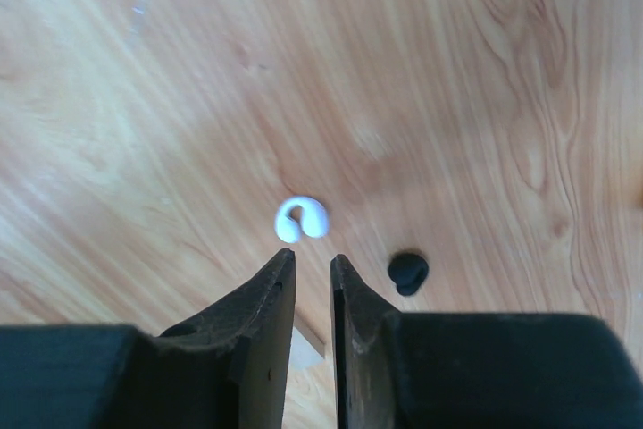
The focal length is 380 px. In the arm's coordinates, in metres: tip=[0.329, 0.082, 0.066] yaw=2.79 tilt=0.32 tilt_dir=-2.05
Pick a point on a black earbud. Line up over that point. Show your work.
Black earbud: pixel (407, 265)
Going straight down, the gripper lands at: (311, 193)
Error right in the image: about 0.052 m
Error up in the image: about -0.043 m
Image right, in the arm's axes = (cos(yaw), sin(yaw)) = (cos(2.79), sin(2.79)) = (-0.939, 0.344)
Image up, in the arm's axes = (-sin(yaw), cos(yaw)) = (-0.344, -0.939)
Move = error right * image right + error up * image up = 0.052 * (-0.939, 0.344) + (-0.043) * (-0.344, -0.939) = (-0.034, 0.058) m
Goal = tip + move = (0.329, 0.082) + (-0.034, 0.058) = (0.295, 0.140) m
Distance to move = sqrt((-0.034)^2 + 0.058^2) = 0.067 m
Already lined up (within 0.02 m)? 0.067 >= 0.02, so no
